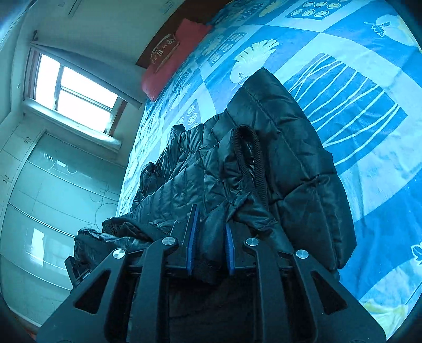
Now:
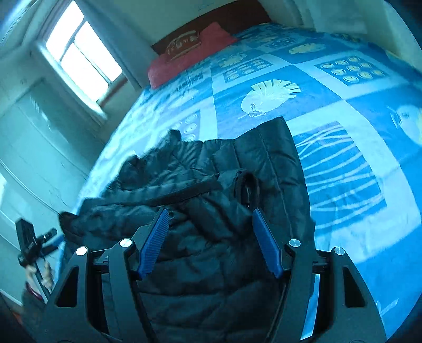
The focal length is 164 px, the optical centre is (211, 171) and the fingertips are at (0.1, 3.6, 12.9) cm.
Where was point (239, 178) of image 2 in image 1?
[234, 135]
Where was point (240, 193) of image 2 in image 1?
[241, 150]
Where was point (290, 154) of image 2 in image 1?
[280, 94]
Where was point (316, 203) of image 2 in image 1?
[329, 137]
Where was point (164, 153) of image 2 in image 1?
[173, 149]
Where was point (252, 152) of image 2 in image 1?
[243, 109]
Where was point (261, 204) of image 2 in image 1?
[264, 152]
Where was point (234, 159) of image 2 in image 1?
[231, 123]
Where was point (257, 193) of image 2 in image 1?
[257, 142]
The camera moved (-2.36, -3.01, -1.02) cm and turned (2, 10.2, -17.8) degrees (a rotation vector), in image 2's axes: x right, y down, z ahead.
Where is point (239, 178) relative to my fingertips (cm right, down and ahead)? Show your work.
In image 1: (234, 135)
Lens distortion: small
Without the rotation = (234, 135) rotated by (-2, -10.2, 17.8) degrees = (214, 145)
Parallax in y = 145 − 178 = -33 px
Pixels from centre = 145 − 171 = -26 px
Depth = (focal length × move down − pixels from centre × move ahead) ÷ parallax = (164 × (-3.01) − (-26) × (-1.02)) ÷ (-33) = (-493.64 − 26.52) ÷ (-33) = -520.16 ÷ (-33) = 15.8 cm
Right of the camera = (x − centre x) × depth ÷ focal length = (239 − 211) × 15.8 ÷ 164 = 2.7 cm
Down from the camera = (y − centre y) × depth ÷ focal length = (178 − 171) × 15.8 ÷ 164 = 0.7 cm
From the fingertips = (right, down, depth) − fingertips = (2.7, 0.7, 15.8) − (0.1, 3.6, 12.9) = (2.6, -2.9, 2.9) cm
Between the fingers? no
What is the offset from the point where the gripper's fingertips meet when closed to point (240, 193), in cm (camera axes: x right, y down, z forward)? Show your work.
In image 1: (241, 150)
Lens distortion: small
Without the rotation = (241, 150) rotated by (-2, -10.2, 17.8) degrees = (216, 162)
Parallax in y = 162 − 193 = -31 px
Pixels from centre = 162 − 171 = -9 px
Depth = (focal length × move down − pixels from centre × move ahead) ÷ parallax = (164 × (-3.01) − (-9) × (-1.02)) ÷ (-31) = (-493.64 − 9.18) ÷ (-31) = -502.82 ÷ (-31) = 16.2 cm
Right of the camera = (x − centre x) × depth ÷ focal length = (240 − 211) × 16.2 ÷ 164 = 2.9 cm
Down from the camera = (y − centre y) × depth ÷ focal length = (193 − 171) × 16.2 ÷ 164 = 2.2 cm
From the fingertips = (right, down, depth) − fingertips = (2.9, 2.2, 16.2) − (0.1, 3.6, 12.9) = (2.8, -1.4, 3.3) cm
Between the fingers? no
